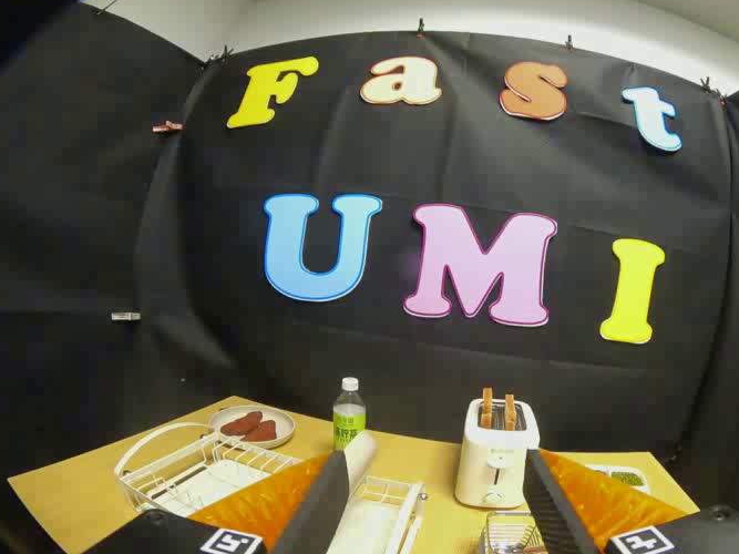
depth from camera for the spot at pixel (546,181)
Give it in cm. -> The camera is 79.5 centimetres from the spot at pixel (546,181).
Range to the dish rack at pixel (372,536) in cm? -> Around 37.7 centimetres.
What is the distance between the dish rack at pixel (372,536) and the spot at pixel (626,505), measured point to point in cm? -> Close to 45.9 centimetres.
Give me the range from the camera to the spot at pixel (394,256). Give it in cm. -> It's 87.1 centimetres away.
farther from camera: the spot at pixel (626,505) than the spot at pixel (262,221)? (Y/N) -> N
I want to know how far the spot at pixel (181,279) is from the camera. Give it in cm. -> Around 106.1 centimetres.
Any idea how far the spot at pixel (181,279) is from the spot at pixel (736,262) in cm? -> About 165.7 centimetres.
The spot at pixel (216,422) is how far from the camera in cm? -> Around 72.1 centimetres.
